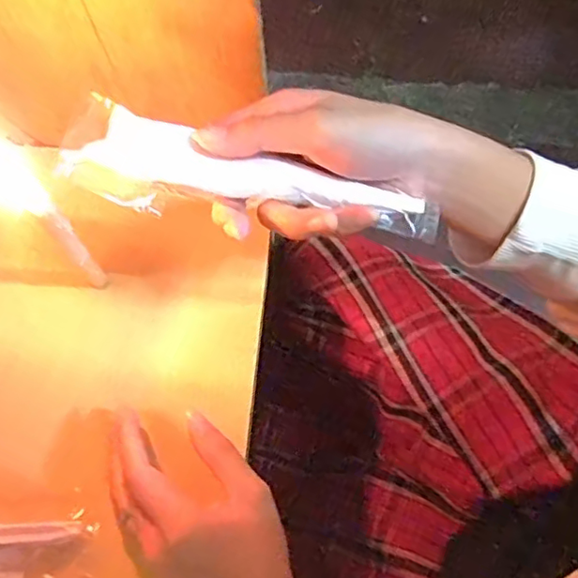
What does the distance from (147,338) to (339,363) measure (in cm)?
18.6

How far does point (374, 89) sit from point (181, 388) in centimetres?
94.9

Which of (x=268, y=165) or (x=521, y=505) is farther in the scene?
(x=521, y=505)

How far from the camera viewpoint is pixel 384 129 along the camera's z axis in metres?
0.288

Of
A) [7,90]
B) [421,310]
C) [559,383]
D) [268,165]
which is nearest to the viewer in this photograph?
[268,165]

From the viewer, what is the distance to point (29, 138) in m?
0.458

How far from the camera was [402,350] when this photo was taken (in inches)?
18.90

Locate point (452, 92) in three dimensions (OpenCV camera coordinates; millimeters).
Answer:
(321, -385, 1153)

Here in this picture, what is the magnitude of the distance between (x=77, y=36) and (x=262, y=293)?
0.199 m

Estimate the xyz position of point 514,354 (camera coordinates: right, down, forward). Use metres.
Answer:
(0.183, 0.053, 0.478)

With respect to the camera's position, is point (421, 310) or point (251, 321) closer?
point (251, 321)

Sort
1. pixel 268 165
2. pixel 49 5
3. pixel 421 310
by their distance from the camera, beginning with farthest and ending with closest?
pixel 421 310 > pixel 49 5 > pixel 268 165

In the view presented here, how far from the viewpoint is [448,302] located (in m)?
0.511

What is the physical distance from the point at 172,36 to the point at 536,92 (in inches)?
38.48

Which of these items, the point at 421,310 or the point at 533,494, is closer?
the point at 533,494

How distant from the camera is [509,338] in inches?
19.39

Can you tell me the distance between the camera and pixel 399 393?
0.488 m

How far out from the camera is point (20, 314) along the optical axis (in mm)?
410

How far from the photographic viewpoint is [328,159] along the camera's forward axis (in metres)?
0.288

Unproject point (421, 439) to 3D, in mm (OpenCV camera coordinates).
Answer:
(110, 125, 488)

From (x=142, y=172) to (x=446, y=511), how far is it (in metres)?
0.379

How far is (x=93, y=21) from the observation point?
0.337 metres

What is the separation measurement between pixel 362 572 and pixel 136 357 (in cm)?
26.8
